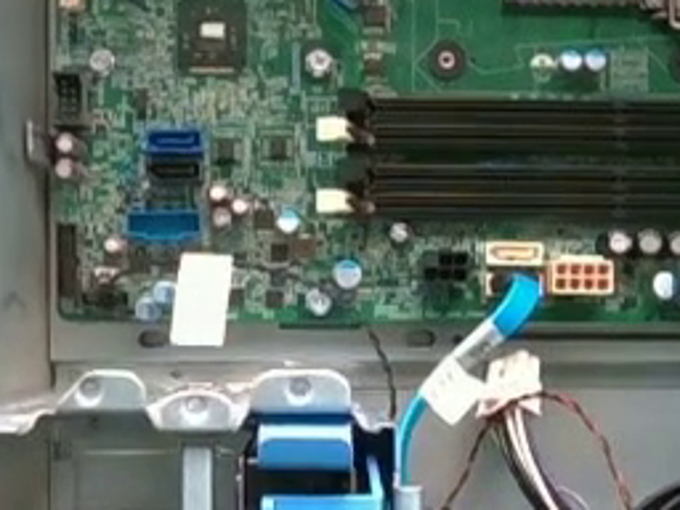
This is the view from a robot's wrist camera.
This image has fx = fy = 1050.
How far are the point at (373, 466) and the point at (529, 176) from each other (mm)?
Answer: 152 millimetres
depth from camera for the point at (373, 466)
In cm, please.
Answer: 19.1 centimetres
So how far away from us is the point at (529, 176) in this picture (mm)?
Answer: 320 millimetres
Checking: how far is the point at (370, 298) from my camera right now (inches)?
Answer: 12.6 inches
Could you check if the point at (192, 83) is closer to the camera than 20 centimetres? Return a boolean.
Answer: false
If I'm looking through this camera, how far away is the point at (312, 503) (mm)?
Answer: 180 millimetres
